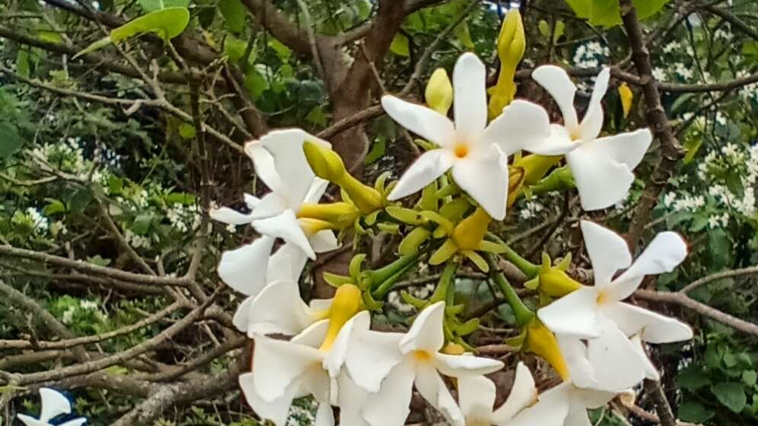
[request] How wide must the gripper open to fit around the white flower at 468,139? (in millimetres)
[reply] 65 mm.
